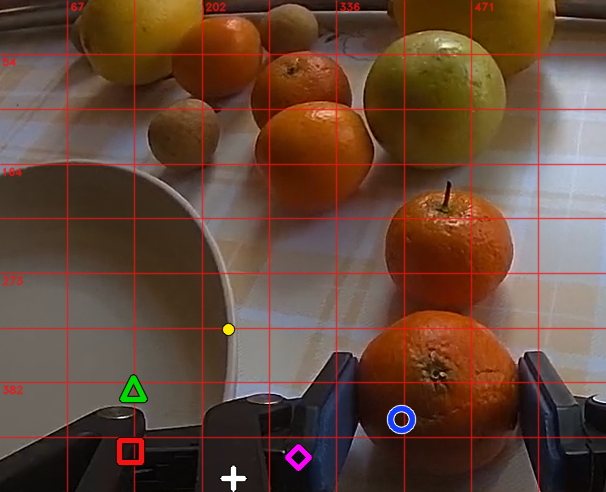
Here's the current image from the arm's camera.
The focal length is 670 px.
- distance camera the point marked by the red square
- approx. 3.4 inches
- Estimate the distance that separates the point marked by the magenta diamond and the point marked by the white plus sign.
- approx. 0.7 inches
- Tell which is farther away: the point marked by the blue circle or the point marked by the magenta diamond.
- the point marked by the blue circle
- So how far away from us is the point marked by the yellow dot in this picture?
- approx. 6.8 inches
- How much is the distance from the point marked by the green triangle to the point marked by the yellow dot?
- approx. 1.9 inches
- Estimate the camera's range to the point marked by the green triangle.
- approx. 7.9 inches
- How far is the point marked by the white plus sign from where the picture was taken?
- approx. 3.1 inches
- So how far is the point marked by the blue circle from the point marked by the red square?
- approx. 2.3 inches
